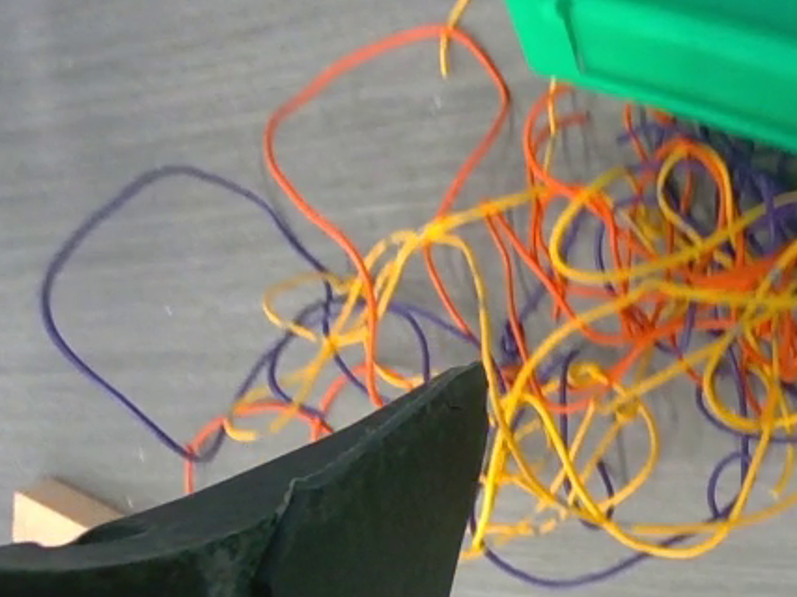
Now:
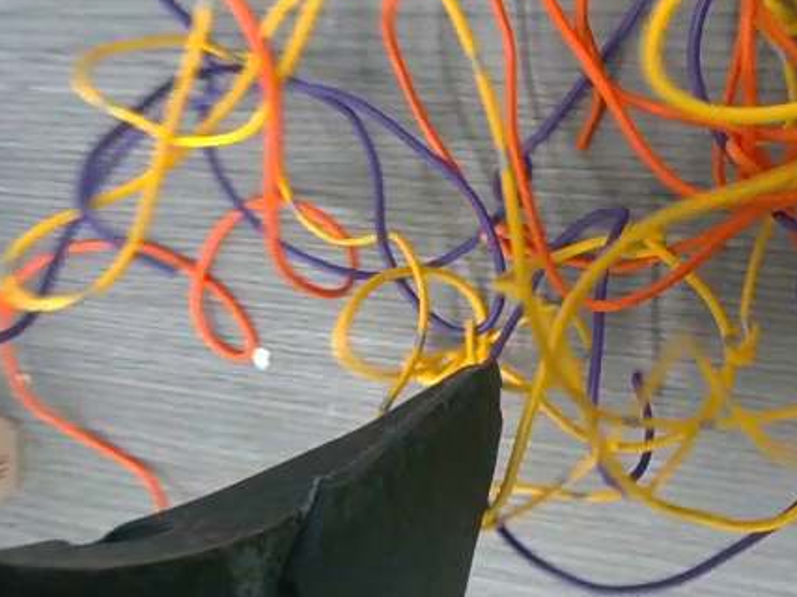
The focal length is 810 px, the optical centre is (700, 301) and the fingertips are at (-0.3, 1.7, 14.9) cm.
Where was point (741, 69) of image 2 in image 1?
[610, 256]
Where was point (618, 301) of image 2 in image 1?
[573, 405]
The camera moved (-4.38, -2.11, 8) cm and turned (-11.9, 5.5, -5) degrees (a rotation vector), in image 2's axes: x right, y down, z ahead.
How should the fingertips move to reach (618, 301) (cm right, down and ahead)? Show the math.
Same point in image 1: (573, 405)
Lens distortion: small
With the camera's turn undone = (573, 405) rotated by (11.9, -5.5, 5) degrees = (491, 221)
Shift in x = 491 − 618 = -127 px
Pixels from centre = 491 − 700 = -209 px
Depth = (focal length × move right − pixels from centre × move ahead) / shift = (810 × (-4.38) − (-209) × 8) / (-127) = (-3547.8 − (-1672)) / (-127) = -1875.8 / (-127) = 14.8 cm
Right of the camera = (x − centre x) × depth / focal length = (618 − 700) × 14.8 / 810 = -1.5 cm
Down from the camera = (y − centre y) × depth / focal length = (301 − 301) × 14.8 / 810 = 0.0 cm
From the fingertips = (right, down, depth) − fingertips = (-1.5, 0.0, 14.8) − (-0.3, 1.7, 14.9) = (-1.2, -1.7, -0.1) cm
Between the fingers? maybe
